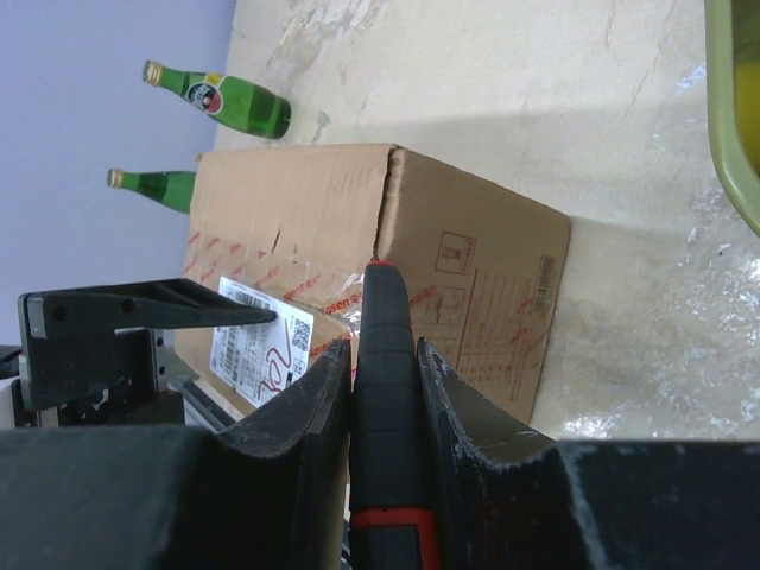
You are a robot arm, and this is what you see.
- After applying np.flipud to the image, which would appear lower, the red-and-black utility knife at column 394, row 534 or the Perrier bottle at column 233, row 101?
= the Perrier bottle
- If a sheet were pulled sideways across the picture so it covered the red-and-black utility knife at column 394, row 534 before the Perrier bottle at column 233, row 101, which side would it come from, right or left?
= right
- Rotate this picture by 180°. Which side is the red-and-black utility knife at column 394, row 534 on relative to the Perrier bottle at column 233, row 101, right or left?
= left
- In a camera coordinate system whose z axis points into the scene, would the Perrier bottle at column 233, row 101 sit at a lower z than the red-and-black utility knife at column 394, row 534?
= no
